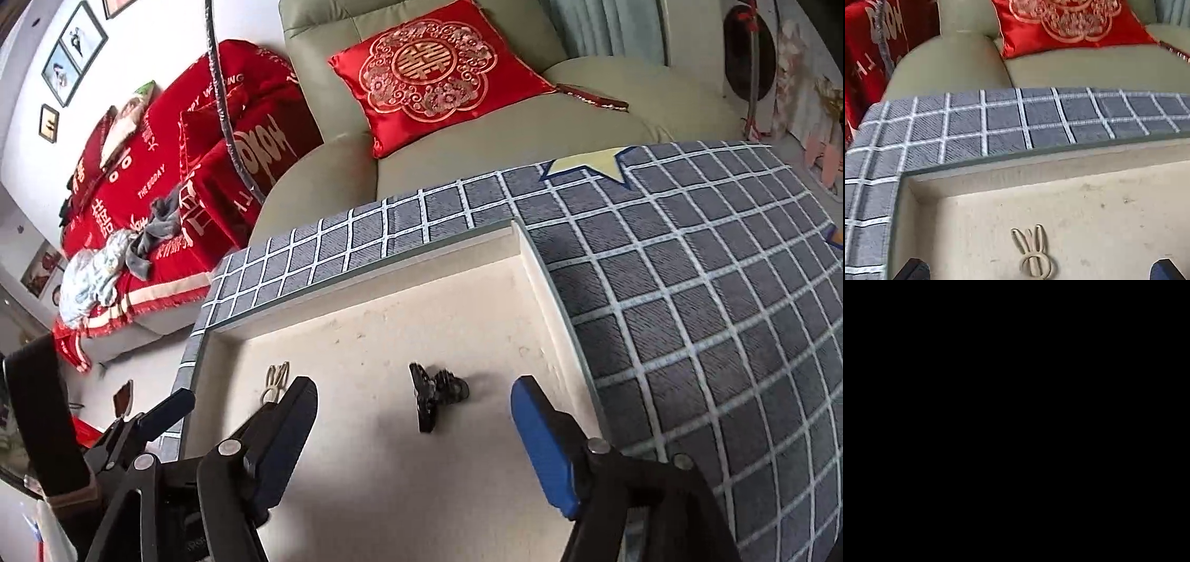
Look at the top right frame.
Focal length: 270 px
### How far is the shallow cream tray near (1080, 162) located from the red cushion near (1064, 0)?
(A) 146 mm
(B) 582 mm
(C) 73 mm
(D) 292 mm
(B)

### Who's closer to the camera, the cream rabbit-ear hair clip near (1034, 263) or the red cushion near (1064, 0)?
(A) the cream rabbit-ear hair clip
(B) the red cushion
(A)

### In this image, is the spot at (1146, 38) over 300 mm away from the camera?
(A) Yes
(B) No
(A)

